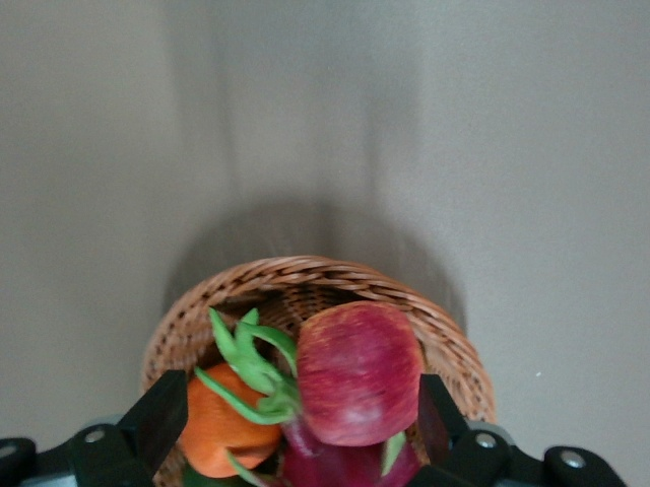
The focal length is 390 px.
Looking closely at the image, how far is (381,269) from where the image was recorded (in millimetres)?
293

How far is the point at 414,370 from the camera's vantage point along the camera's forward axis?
0.655 ft

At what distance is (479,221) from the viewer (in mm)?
275

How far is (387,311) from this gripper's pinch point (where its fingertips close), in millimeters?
63

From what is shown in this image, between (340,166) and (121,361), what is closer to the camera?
(340,166)

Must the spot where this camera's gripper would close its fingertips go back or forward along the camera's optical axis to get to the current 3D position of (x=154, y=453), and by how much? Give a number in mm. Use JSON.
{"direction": "back", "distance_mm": 42}

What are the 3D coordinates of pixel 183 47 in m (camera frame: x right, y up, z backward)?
(-0.098, 0.136, -0.264)

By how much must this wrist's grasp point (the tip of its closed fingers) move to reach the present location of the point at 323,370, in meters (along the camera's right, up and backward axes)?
(0.008, 0.002, -0.029)

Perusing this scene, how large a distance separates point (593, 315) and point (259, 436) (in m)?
0.251

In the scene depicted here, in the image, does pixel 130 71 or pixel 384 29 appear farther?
pixel 130 71

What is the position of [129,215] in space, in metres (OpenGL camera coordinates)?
(-0.153, 0.025, -0.302)

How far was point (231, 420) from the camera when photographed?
248mm

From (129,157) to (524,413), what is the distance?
0.364m

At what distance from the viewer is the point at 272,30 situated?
0.256m

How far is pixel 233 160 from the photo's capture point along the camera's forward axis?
0.282m

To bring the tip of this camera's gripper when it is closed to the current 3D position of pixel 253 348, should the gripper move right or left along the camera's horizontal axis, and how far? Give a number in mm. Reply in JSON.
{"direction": "left", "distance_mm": 33}

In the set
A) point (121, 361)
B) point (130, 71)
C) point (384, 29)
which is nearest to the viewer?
point (384, 29)

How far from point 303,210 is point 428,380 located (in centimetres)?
17.2

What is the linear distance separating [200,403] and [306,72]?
228 mm

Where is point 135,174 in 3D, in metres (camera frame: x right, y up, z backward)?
(-0.144, 0.055, -0.293)

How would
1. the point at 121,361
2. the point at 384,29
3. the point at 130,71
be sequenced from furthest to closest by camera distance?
1. the point at 121,361
2. the point at 130,71
3. the point at 384,29

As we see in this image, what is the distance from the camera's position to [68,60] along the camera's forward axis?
274mm

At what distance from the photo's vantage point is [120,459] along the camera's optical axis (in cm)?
9.1

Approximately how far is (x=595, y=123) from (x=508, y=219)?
8.0 centimetres

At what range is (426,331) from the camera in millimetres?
235

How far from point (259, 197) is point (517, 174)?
18.0 centimetres
